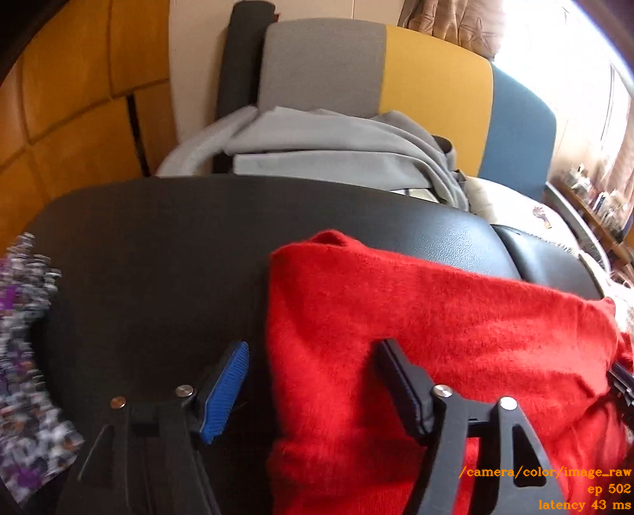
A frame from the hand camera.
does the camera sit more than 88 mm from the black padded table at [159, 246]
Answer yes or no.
Yes.
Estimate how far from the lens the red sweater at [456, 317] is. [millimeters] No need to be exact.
It's roughly 114 mm from the lens.
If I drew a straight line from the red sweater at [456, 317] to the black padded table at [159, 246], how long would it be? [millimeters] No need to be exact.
About 249 mm apart.
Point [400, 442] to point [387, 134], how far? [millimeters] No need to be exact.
About 592 mm.
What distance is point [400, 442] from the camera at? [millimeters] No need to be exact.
Somewhere near 79 mm.
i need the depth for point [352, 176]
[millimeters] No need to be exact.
It's roughly 446 mm from the lens.
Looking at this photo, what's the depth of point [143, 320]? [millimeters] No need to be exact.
Its depth is about 149 mm.
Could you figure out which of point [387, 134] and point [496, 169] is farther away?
Point [496, 169], it's more distant.
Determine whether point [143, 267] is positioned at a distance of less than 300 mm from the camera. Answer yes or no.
Yes.
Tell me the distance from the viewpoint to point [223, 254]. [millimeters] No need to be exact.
Depth: 196 mm.
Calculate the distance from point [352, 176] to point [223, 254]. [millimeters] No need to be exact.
Around 340 mm.
